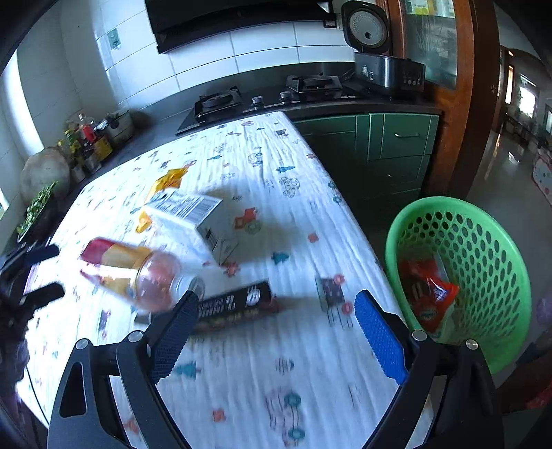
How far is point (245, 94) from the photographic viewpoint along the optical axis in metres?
0.881

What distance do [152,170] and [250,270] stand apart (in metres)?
0.401

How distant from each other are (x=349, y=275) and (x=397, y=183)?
0.905 m

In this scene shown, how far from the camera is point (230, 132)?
486 mm

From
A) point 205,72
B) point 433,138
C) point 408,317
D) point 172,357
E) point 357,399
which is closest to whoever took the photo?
point 172,357

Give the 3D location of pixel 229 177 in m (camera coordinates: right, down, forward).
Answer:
(-0.076, -0.096, 0.339)

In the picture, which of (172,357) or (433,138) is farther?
(433,138)

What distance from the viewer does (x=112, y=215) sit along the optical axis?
1.136ft

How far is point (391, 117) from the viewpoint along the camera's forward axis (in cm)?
62.5

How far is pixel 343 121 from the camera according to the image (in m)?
0.636

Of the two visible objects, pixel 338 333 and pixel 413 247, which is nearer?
pixel 338 333

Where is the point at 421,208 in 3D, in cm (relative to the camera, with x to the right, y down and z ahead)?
(21.3, -3.9, 25.6)

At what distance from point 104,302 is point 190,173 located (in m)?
0.280

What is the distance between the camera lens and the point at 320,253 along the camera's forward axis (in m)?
0.215

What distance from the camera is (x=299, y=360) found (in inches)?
5.90

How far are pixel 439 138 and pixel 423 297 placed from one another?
2.940ft

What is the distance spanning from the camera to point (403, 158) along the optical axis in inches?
30.40

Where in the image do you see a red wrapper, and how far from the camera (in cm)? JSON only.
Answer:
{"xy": [428, 294], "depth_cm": 25.2}
